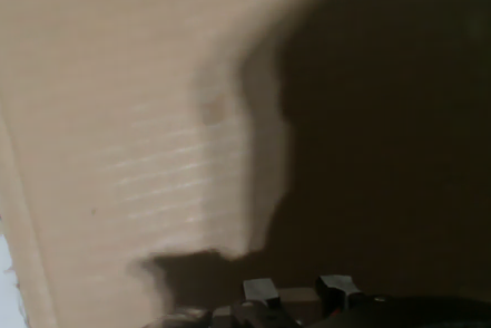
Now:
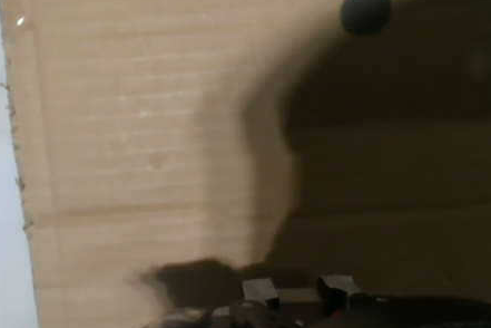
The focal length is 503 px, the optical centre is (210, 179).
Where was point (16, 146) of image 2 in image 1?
out of view
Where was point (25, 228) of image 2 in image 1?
out of view
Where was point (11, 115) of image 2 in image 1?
out of view
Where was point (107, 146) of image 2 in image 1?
out of view
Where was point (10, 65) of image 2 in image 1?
out of view
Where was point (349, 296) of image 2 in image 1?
on the gripper
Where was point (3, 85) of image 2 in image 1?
out of view
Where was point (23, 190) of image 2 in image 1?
out of view
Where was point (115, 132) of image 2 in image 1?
out of view
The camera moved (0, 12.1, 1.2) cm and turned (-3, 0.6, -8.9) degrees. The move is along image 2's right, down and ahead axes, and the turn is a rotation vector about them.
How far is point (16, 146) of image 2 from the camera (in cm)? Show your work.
Match in image 1: out of view, so can't triangulate
Depth ≈ 22.6 cm
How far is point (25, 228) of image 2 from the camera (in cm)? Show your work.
Match in image 1: out of view, so can't triangulate
Depth ≈ 23.0 cm
